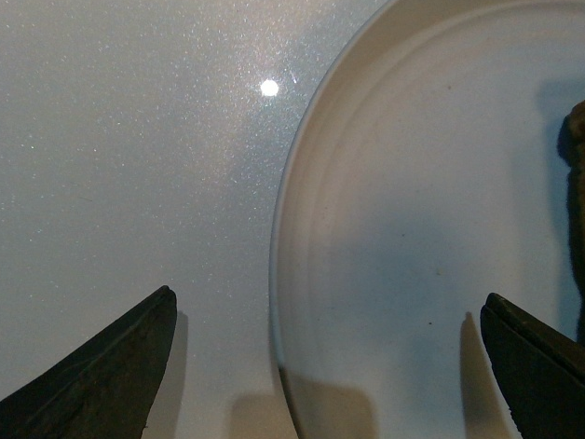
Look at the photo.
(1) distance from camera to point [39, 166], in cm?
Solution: The camera is 11.9 centimeters from point [39, 166].
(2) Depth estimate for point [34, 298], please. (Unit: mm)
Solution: Roughly 113 millimeters from the viewpoint.
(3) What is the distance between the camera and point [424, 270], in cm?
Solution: About 11.4 centimeters from the camera.
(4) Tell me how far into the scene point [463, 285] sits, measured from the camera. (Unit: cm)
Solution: Roughly 11.5 centimeters.
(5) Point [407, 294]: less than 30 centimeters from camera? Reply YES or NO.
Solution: YES
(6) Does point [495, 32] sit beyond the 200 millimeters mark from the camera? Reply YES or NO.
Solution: NO
